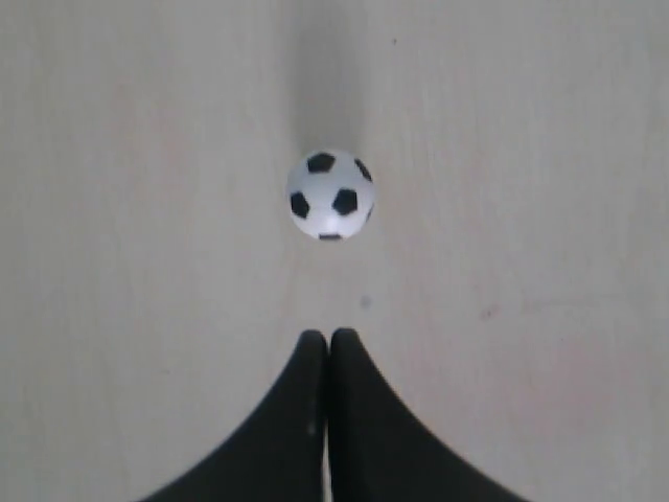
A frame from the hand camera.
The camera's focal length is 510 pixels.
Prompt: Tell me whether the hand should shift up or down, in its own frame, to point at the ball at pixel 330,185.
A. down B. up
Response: B

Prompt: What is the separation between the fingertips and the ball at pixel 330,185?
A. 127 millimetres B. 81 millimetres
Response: B

